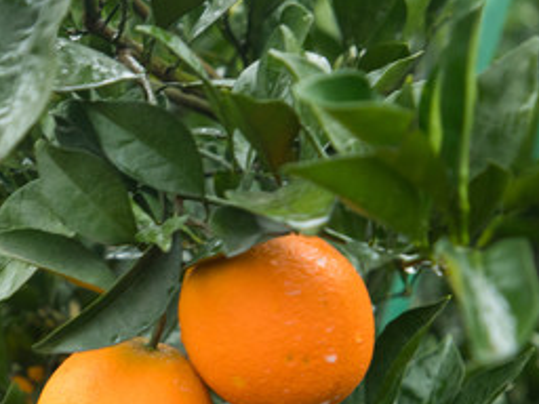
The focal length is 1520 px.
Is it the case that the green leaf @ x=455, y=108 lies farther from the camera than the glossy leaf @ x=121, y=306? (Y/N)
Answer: N.
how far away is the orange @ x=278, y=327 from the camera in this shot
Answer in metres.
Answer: 0.558 metres.
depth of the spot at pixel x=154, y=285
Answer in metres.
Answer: 0.573 metres.
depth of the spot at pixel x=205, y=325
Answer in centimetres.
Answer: 56.9 centimetres.
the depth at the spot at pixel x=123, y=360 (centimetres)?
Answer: 59.4 centimetres.
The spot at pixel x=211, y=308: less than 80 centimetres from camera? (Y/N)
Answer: Y.
